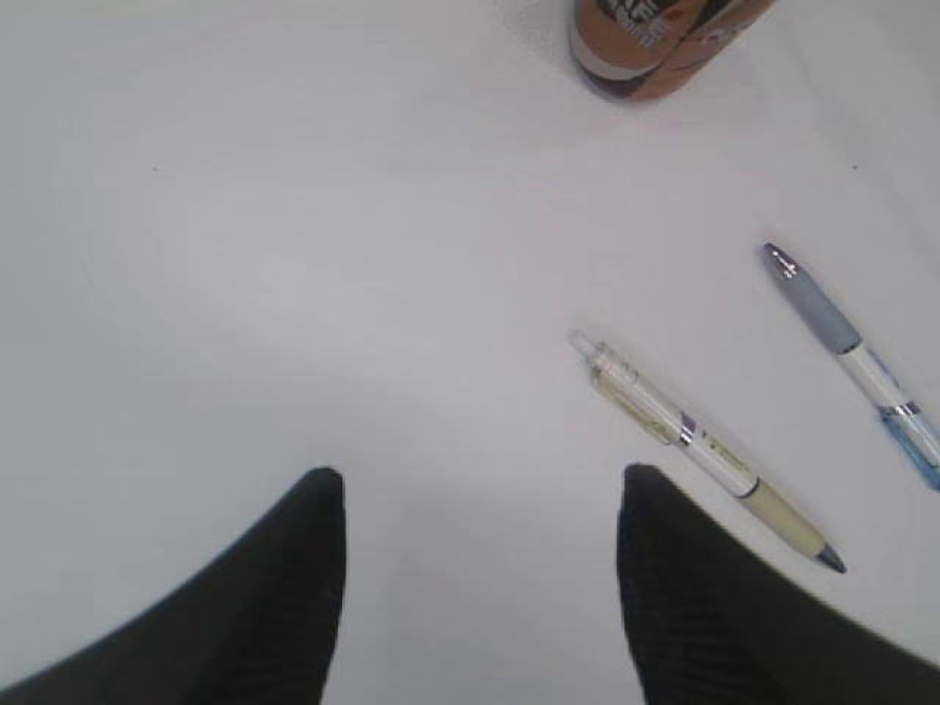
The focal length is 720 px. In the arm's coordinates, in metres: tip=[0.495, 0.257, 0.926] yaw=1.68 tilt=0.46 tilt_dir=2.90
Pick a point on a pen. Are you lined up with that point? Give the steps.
Pen: at (614, 378)
Where the gripper would land: (407, 437)
Gap right in the image ≈ 0.080 m
Gap up in the image ≈ 0.023 m
Image right, in the arm's axes = (cos(yaw), sin(yaw)) = (cos(1.68), sin(1.68)) = (-0.109, 0.994)
Image up, in the arm's axes = (-sin(yaw), cos(yaw)) = (-0.994, -0.109)
Move = gap right × image right + gap up × image up = 0.080 × (-0.109, 0.994) + 0.023 × (-0.994, -0.109) = (-0.032, 0.077) m
New position = tip + move = (0.495, 0.257) + (-0.032, 0.077) = (0.463, 0.334) m
Length of the move = √((-0.032)² + 0.077²) = 0.083 m
Lined up (within 0.02 m)? 0.083 ≥ 0.02, so no
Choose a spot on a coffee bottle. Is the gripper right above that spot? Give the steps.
Coffee bottle: at (641, 47)
Where the gripper would land: (407, 437)
Gap right in the image ≈ 0.077 m
Gap up in the image ≈ 0.139 m
Image right, in the arm's axes = (cos(yaw), sin(yaw)) = (cos(1.68), sin(1.68)) = (-0.109, 0.994)
Image up, in the arm's axes = (-sin(yaw), cos(yaw)) = (-0.994, -0.109)
Move = gap right × image right + gap up × image up = 0.077 × (-0.109, 0.994) + 0.139 × (-0.994, -0.109) = (-0.147, 0.061) m
New position = tip + move = (0.495, 0.257) + (-0.147, 0.061) = (0.348, 0.318) m
Length of the move = √((-0.147)² + 0.061²) = 0.159 m
Lined up (within 0.02 m)? 0.159 ≥ 0.02, so no
